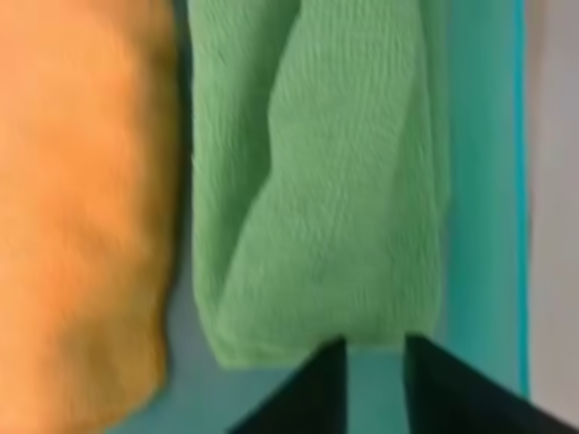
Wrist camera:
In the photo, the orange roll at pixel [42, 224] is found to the left of the gripper.
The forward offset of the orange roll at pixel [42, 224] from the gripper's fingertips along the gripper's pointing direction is 22 millimetres.
